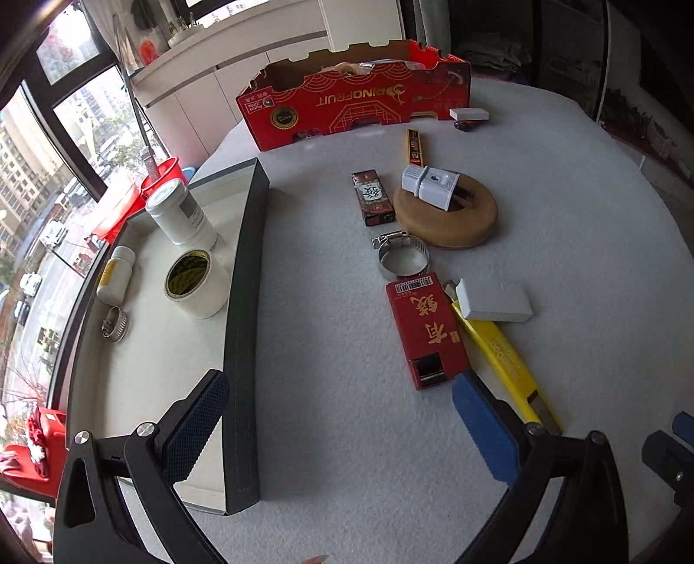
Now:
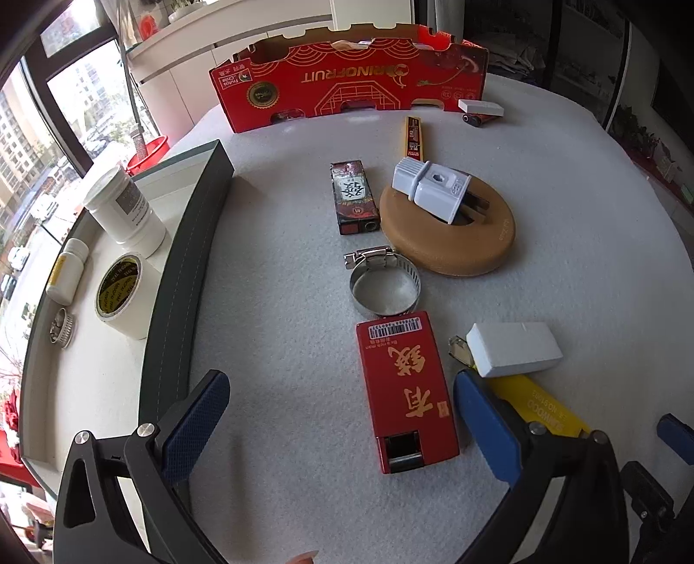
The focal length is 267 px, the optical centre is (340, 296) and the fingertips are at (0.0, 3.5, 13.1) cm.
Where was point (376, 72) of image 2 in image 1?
[378, 93]
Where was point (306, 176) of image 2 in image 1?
[331, 184]
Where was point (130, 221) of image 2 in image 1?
[191, 224]
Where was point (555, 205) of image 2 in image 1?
[535, 190]
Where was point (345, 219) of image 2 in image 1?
[369, 214]
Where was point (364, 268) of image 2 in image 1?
[387, 247]
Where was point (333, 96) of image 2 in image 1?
[344, 116]
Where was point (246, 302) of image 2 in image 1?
[297, 280]
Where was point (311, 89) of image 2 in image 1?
[325, 111]
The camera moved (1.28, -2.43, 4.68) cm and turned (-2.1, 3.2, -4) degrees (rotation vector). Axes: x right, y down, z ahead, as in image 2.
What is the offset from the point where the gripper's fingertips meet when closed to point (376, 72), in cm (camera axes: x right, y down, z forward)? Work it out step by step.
In image 1: (378, 93)
Lens distortion: too large to triangulate
Depth ≈ 19.4 cm
Right of the camera ≈ 3.5 cm
Down from the camera ≈ -22.2 cm
From the fingertips = (right, down, depth) - fingertips = (3.5, -22.2, 19.4) - (0.0, 3.5, 13.1) = (3.5, -25.7, 6.3) cm
Between the fingers? no
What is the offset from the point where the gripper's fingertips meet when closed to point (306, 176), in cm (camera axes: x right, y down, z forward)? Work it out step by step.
In image 1: (331, 184)
Lens distortion: too large to triangulate
Depth ≈ 18.8 cm
Right of the camera ≈ -2.6 cm
Down from the camera ≈ -9.1 cm
From the fingertips = (right, down, depth) - fingertips = (-2.6, -9.1, 18.8) - (0.0, 3.5, 13.1) = (-2.6, -12.6, 5.7) cm
Between the fingers? no
